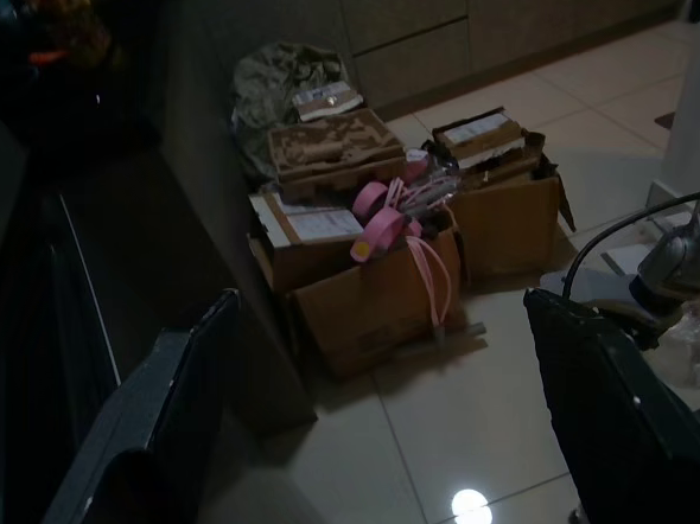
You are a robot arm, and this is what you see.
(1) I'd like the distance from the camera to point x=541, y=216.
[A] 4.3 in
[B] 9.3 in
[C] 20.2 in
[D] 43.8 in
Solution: D
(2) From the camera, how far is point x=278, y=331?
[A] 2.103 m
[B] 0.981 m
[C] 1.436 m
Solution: B
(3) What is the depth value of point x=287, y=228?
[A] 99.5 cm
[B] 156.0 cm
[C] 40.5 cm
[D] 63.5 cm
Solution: A
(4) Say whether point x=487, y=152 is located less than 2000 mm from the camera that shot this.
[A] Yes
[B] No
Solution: A
